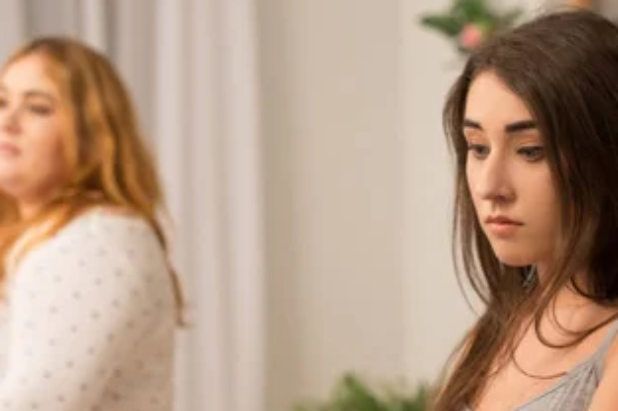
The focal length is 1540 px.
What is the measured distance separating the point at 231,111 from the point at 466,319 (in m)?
0.85

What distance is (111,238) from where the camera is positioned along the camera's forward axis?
2236 millimetres

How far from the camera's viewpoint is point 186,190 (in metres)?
4.01

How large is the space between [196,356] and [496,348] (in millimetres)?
2638

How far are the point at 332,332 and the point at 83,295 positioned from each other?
2.21 m

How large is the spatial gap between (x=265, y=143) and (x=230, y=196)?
211mm

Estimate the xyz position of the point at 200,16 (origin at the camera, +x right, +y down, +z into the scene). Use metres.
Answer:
(-0.28, -0.49, 4.00)

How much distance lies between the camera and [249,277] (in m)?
4.07

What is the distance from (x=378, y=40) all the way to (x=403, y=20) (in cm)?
10

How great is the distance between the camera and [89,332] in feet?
7.12

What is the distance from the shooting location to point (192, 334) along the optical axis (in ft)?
13.2

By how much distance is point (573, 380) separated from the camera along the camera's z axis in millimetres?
1304

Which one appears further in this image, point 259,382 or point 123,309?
point 259,382

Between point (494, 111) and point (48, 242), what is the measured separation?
1.05 metres

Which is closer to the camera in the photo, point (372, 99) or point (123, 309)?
point (123, 309)

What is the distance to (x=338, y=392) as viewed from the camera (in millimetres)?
3908

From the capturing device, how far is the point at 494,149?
1345 millimetres

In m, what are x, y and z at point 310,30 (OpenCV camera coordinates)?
(0.01, -0.48, 4.28)

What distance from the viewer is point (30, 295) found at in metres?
2.19

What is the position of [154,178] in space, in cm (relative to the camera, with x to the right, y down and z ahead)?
(-24, -4, 244)
